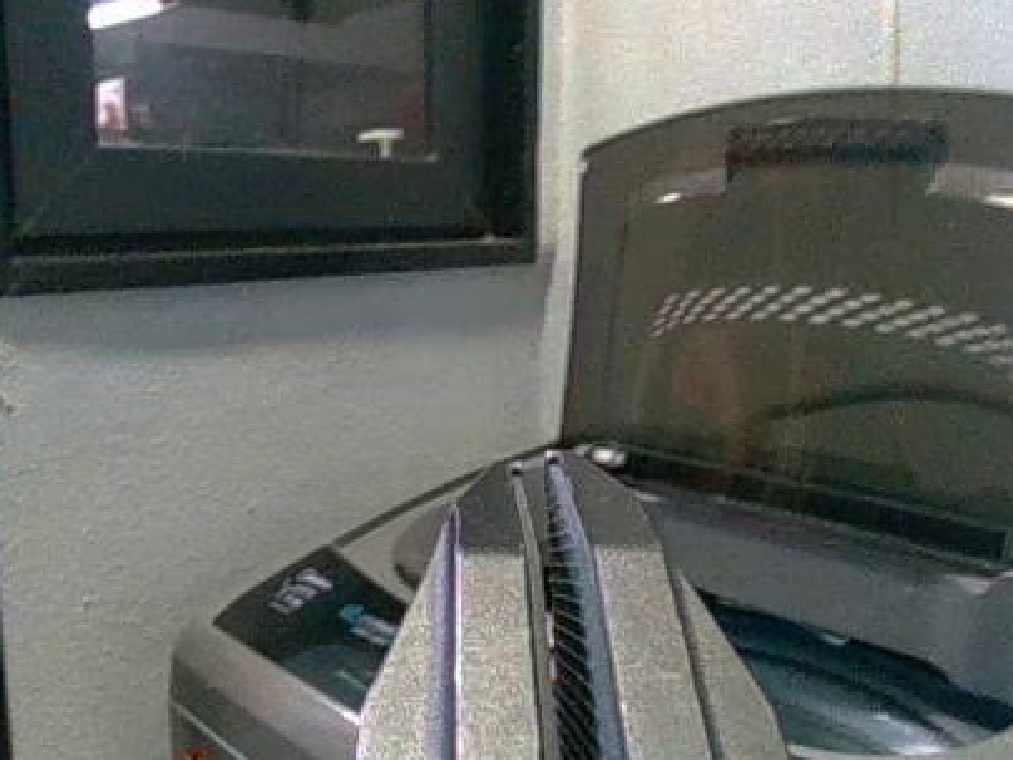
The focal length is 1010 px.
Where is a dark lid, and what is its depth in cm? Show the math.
Position in the image: (901, 294)
Edges: (844, 493), (903, 91)
Apparent size = √((903 - 844)² + (493 - 91)²) = 406 px
Real size ≈ 27.3 cm
Depth = focal length · real size / apparent size = 1010 · 27.3 / 406 = 67.9 cm
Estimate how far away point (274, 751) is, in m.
0.535
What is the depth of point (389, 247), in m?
0.901
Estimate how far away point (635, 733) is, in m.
0.072
